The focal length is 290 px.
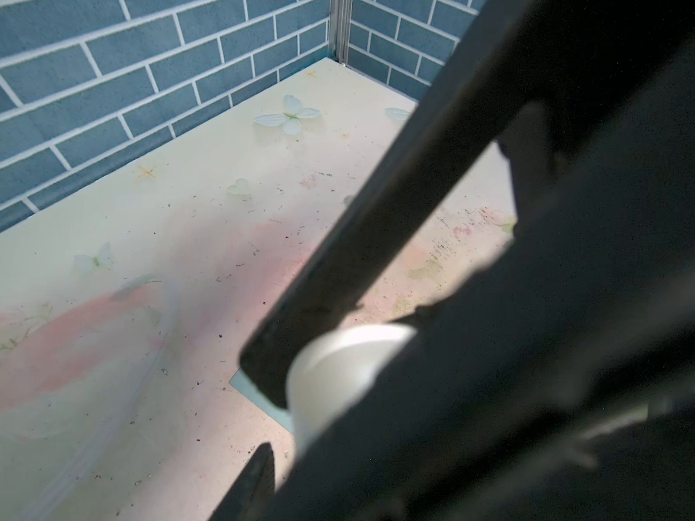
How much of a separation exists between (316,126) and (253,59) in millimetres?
171

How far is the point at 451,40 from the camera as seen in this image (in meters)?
0.58

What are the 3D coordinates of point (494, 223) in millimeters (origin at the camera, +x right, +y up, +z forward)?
(218, 49, 449)

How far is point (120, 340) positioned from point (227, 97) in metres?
0.44

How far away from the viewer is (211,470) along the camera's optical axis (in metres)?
0.24

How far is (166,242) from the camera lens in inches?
14.46

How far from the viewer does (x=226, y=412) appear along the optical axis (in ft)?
0.88

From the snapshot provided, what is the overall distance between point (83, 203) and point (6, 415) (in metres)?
0.25

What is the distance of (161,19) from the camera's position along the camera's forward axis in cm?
41.4

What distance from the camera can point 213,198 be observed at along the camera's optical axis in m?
0.42

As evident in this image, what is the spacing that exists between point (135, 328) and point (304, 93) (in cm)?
48.9

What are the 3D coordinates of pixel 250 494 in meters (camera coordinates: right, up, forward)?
(-0.024, -0.054, 0.067)

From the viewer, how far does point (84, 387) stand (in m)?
0.27

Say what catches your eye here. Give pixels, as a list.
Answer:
- envelope (276, 413)

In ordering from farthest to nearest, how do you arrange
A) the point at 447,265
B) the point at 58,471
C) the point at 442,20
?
the point at 442,20, the point at 447,265, the point at 58,471

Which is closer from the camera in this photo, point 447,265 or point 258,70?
point 447,265

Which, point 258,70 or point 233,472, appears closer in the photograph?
point 233,472

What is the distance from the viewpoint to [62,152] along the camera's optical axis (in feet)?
1.27
